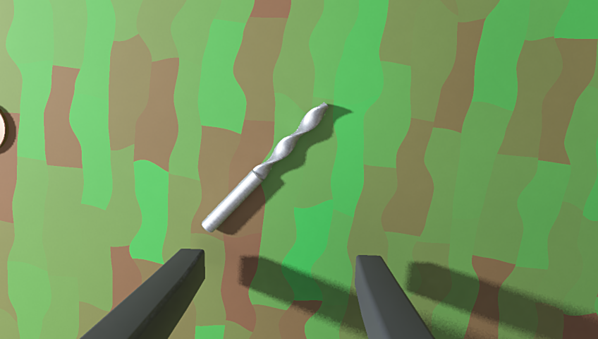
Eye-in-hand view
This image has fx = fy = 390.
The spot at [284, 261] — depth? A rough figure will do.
approx. 15 cm
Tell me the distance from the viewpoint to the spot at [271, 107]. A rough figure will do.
approx. 14 cm
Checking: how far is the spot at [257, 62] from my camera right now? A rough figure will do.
approx. 14 cm
